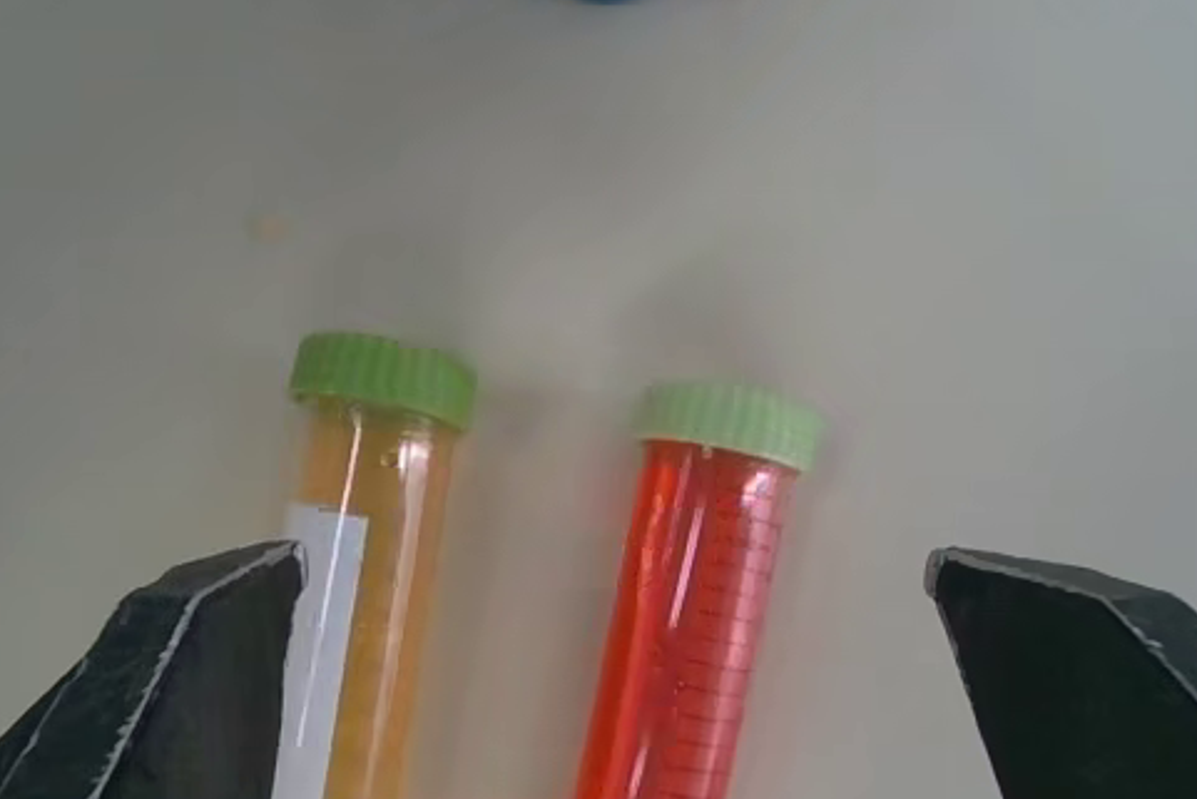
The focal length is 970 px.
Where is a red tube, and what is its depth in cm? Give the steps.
Pixel: (678, 680)
Opposite edges: (597, 680), (742, 715)
Span in the image = sqrt((742 - 597)^2 + (715 - 680)^2) = 149 px
True span: about 2.9 cm
Depth = focal length * true span / span in the image = 970 * 2.9 / 149 = 18.9 cm
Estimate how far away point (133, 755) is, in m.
0.063
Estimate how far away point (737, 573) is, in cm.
18.3
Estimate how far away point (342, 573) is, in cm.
17.2
